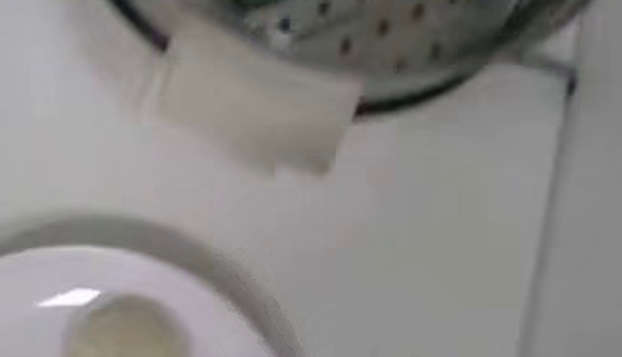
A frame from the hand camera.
1. How much more distant from the viewpoint is the spot at x=535, y=273 than the spot at x=165, y=335, in cm? Number only.
12.5
2. Report the depth value at the spot at x=342, y=264. In cm, please. Number only.
48.5
3. how far away is the spot at x=535, y=298 from the spot at x=159, y=151
In cm, please. Number only.
32.6
